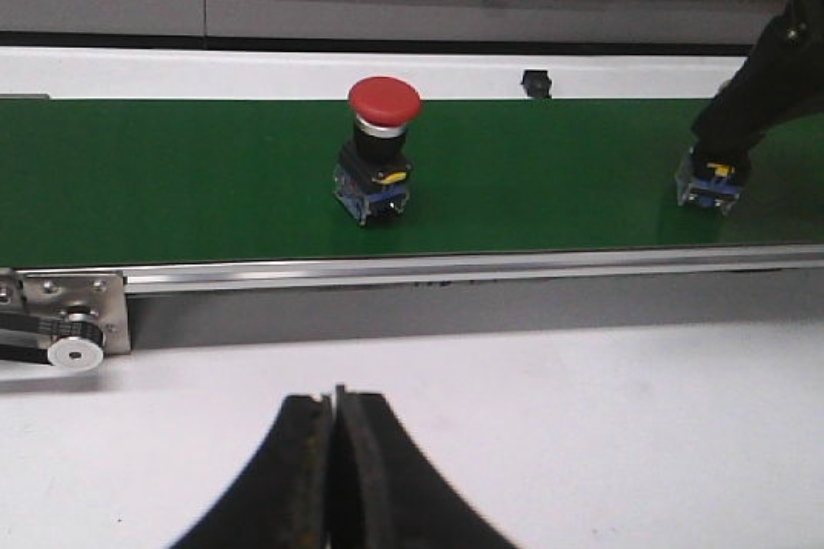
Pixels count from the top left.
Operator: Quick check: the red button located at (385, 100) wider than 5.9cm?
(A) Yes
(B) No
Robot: (B)
